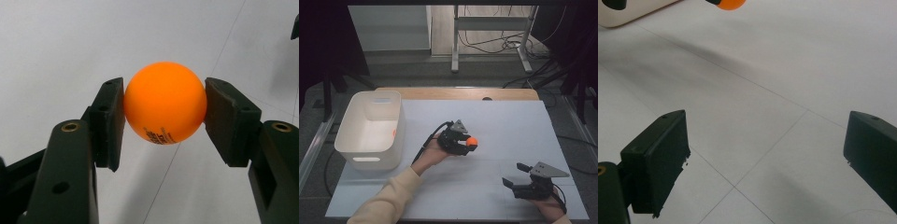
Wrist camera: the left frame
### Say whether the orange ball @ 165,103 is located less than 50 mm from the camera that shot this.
no

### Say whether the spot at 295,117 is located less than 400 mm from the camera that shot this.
yes

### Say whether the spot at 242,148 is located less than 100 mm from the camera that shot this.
yes

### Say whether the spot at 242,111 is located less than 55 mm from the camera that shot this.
no

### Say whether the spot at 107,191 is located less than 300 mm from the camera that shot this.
yes

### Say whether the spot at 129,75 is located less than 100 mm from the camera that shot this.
no

